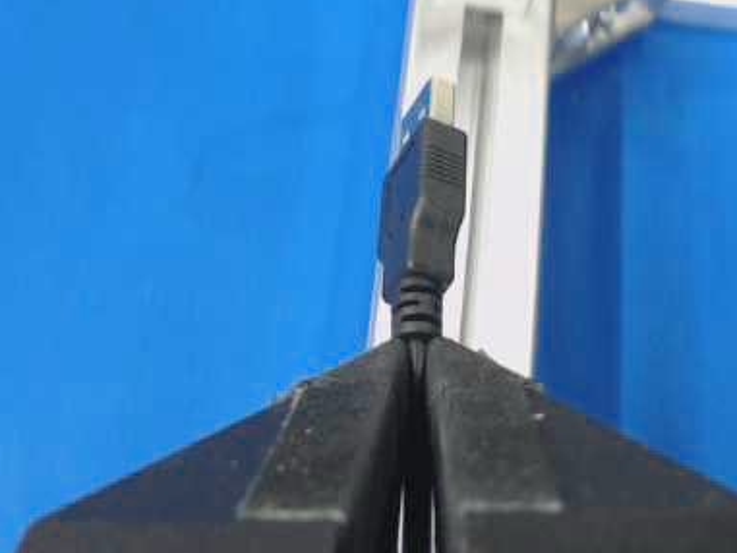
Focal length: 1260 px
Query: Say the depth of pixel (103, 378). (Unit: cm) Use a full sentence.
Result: The z-distance from the camera to pixel (103, 378) is 24.9 centimeters.
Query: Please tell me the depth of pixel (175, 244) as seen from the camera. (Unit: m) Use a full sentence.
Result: Pixel (175, 244) is at a depth of 0.265 meters.
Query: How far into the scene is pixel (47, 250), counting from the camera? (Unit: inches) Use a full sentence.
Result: Looking through the camera, pixel (47, 250) is about 10.3 inches away.
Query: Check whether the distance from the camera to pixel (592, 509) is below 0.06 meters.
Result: No.
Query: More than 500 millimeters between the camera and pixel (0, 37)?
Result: No.
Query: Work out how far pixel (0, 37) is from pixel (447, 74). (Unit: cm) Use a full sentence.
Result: The distance from pixel (0, 37) to pixel (447, 74) is 10.4 centimeters.
